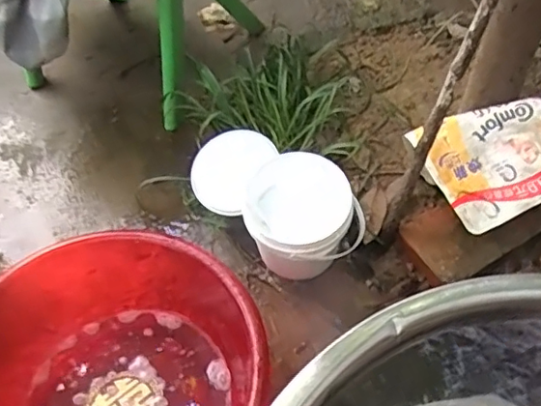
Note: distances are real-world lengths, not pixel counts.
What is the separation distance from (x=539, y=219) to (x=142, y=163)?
0.60m

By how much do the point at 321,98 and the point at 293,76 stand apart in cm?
7.8

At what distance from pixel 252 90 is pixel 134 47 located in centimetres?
34.3

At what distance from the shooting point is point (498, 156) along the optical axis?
73.9 cm

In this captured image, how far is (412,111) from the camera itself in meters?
0.90

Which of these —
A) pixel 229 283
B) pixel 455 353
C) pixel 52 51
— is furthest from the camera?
pixel 52 51

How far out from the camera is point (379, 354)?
0.54m

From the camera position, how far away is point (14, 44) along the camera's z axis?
83.0cm

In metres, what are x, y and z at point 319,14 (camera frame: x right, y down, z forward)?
(0.097, -0.377, 1.136)

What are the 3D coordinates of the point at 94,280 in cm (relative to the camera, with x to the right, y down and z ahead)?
(-24.6, 10.9, 79.2)

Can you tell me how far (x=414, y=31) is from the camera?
1.03 meters

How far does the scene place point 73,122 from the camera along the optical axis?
3.288ft

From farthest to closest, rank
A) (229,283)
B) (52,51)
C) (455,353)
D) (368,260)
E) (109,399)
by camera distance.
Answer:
1. (52,51)
2. (368,260)
3. (109,399)
4. (229,283)
5. (455,353)

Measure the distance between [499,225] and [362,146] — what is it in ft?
0.71

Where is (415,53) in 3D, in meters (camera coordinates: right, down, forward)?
(0.251, -0.258, 0.983)

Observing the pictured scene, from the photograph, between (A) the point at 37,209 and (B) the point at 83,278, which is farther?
(A) the point at 37,209

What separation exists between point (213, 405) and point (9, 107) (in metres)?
0.65

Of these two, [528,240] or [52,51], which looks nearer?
[528,240]

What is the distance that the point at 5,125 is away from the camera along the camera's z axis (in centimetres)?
95.6

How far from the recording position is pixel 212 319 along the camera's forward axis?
72.7 centimetres

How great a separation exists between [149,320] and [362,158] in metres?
0.37

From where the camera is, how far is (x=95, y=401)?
26.96 inches
